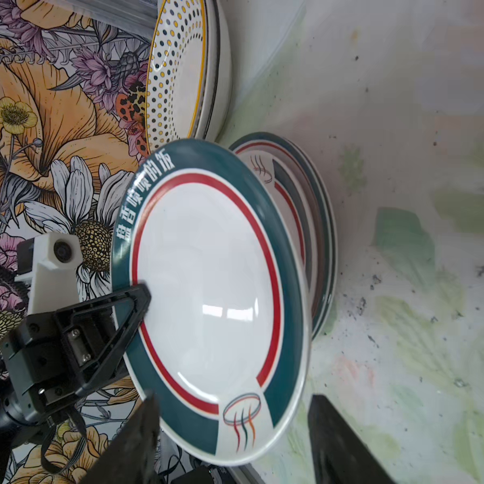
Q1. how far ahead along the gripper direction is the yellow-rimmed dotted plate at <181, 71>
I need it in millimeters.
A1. 382 millimeters

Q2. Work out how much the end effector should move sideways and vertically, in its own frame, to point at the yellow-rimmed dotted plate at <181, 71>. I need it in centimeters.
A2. left: 6.7 centimeters and up: 13.3 centimeters

